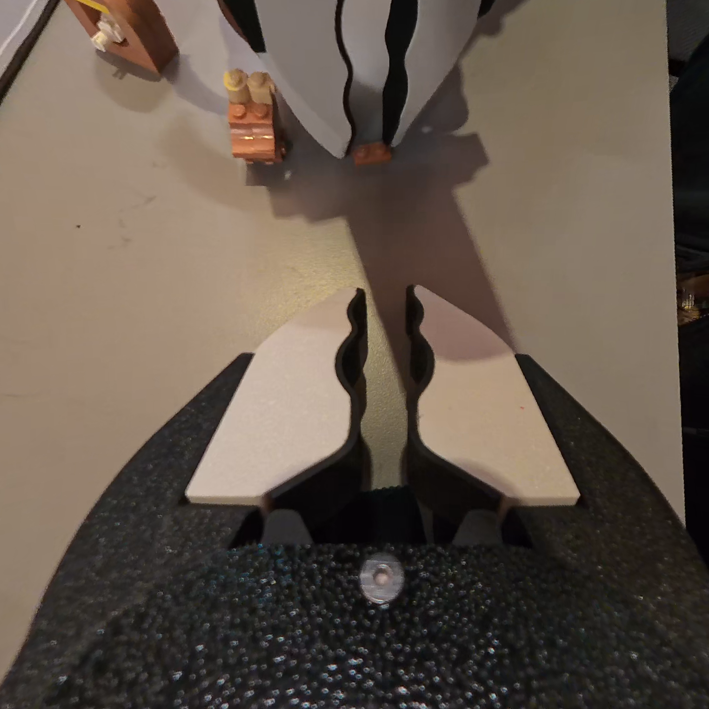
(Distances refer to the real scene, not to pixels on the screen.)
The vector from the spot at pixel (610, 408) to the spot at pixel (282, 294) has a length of 136 mm.
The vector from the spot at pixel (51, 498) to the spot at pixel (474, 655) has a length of 148 mm.
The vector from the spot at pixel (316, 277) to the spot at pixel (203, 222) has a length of 51 mm.
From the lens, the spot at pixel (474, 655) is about 45 mm away.
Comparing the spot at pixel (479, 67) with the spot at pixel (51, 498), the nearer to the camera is the spot at pixel (51, 498).
